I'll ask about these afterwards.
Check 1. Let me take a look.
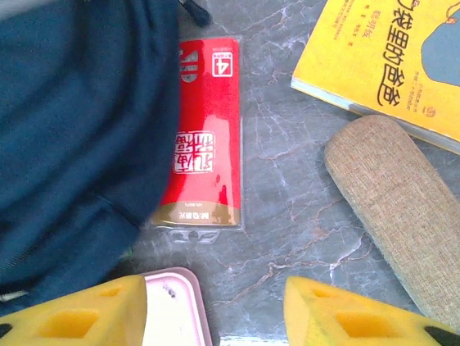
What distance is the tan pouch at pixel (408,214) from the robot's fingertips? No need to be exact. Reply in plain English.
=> Distance from the claw tips to the tan pouch at pixel (408,214) is estimated at 18cm.
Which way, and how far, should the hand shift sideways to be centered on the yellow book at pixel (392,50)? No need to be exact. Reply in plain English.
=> The off-center distance of the yellow book at pixel (392,50) from the gripper centerline is 14cm to the right.
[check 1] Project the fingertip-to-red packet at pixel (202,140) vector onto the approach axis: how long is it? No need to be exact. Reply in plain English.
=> Along the gripper's pointing direction, the red packet at pixel (202,140) lies ahead of the fingertips by 19cm.
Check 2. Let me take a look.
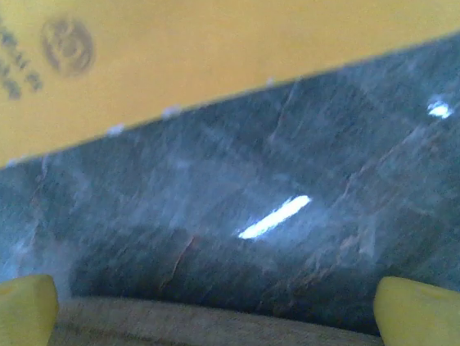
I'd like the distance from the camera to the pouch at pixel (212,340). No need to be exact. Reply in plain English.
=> The range from the camera to the pouch at pixel (212,340) is 9cm.
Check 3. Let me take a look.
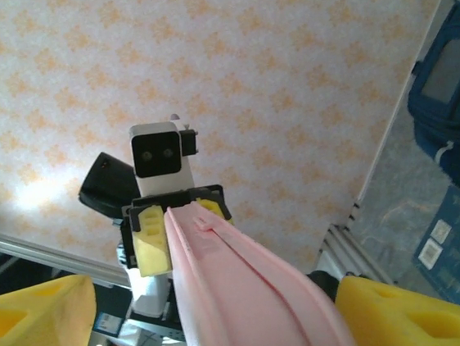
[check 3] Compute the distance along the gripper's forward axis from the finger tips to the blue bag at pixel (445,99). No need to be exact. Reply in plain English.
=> Ignoring sideways offset, the blue bag at pixel (445,99) is ahead of the fingertips along the gripper's axis by 33cm.
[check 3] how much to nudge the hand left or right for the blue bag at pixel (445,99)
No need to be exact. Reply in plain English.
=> Laterally, the blue bag at pixel (445,99) lies away from the gripper tips by 29cm to the right.
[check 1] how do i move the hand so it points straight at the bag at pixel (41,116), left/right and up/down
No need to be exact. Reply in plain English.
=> The end effector points straight at the bag at pixel (41,116) after shifting 11cm to the left and 2cm up.
